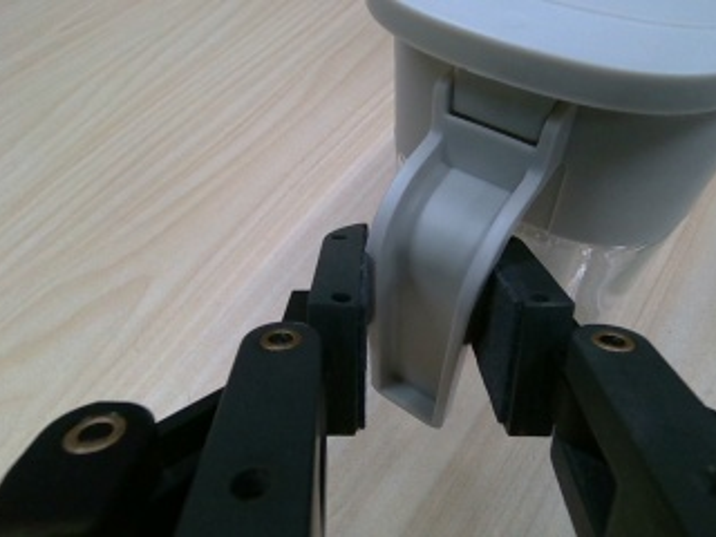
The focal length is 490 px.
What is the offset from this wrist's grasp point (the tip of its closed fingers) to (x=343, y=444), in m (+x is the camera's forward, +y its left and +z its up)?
(0.041, 0.021, -0.053)

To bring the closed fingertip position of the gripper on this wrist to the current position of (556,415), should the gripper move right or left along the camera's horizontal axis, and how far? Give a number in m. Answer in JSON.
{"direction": "right", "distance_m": 0.017}

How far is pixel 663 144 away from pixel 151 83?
0.258 metres

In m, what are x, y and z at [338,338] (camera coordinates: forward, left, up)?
(0.082, 0.003, -0.012)

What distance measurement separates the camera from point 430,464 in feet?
0.479

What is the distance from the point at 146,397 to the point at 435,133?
135mm

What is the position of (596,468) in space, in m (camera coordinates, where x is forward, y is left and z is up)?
(0.071, -0.036, -0.030)

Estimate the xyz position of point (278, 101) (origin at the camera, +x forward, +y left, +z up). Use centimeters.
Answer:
(24.6, 3.9, 8.4)

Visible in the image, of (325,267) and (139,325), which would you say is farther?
(139,325)

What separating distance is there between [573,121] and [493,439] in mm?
103

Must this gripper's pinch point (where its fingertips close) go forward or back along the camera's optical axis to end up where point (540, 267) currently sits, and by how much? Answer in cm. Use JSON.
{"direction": "back", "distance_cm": 2.2}

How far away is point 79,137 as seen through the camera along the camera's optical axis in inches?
9.74

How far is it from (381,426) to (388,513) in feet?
0.082

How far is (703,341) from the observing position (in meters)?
0.156

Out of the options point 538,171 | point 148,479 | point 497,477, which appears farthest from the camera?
point 497,477

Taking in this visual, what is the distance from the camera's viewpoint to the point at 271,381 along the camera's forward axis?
0.066 metres

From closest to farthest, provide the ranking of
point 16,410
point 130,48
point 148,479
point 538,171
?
point 148,479 < point 538,171 < point 16,410 < point 130,48

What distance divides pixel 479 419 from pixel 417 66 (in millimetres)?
109

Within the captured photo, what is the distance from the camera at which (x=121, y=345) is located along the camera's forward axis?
0.180 m

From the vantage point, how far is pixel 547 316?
7.8cm

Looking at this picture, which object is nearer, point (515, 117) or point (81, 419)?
point (81, 419)

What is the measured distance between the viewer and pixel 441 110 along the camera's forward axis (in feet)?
0.291

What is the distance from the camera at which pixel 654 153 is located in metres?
0.086

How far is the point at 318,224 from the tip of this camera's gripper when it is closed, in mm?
97

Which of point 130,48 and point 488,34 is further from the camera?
point 130,48

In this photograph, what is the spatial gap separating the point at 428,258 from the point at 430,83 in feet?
0.109

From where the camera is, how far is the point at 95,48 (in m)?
0.290
